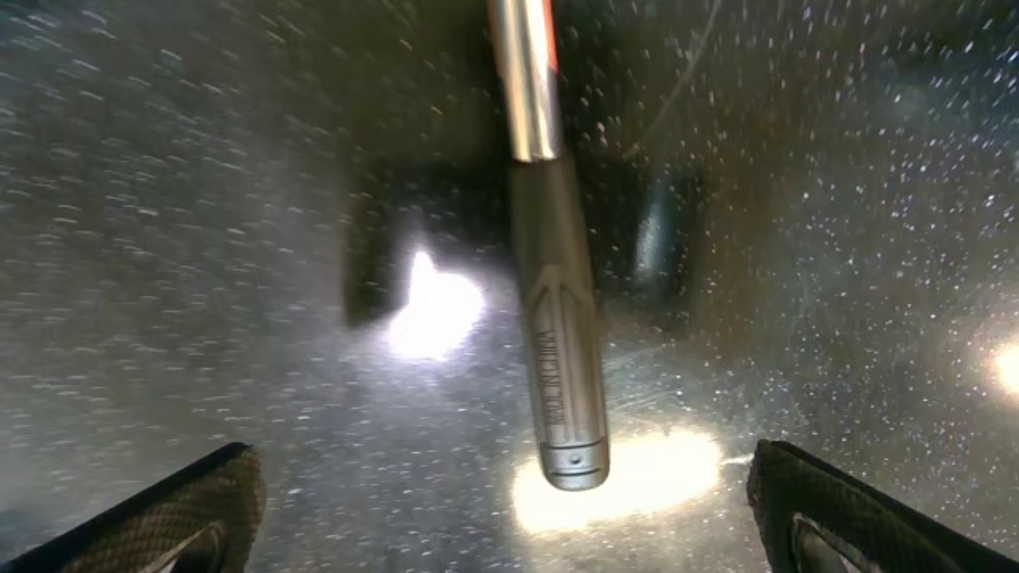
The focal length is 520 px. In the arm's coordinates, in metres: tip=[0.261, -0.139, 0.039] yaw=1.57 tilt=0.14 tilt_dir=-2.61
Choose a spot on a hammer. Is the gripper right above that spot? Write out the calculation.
Hammer: pixel (548, 319)
Spot straight below the gripper: (520, 357)
Error right in the image ≈ 0.007 m
Error up in the image ≈ 0.017 m
Image right, in the arm's axes = (cos(yaw), sin(yaw)) = (cos(1.57), sin(1.57)) = (0.001, 1.000)
Image up, in the arm's axes = (-sin(yaw), cos(yaw)) = (-1.000, 0.001)
Move = error right * image right + error up * image up = 0.007 * (0.001, 1.000) + 0.017 * (-1.000, 0.001) = (-0.017, 0.007) m
New position = tip + move = (0.261, -0.139) + (-0.017, 0.007) = (0.244, -0.132) m
Length of the move = sqrt((-0.017)^2 + 0.007^2) = 0.018 m
Lined up (within 0.02 m)? 0.018 < 0.02, so yes
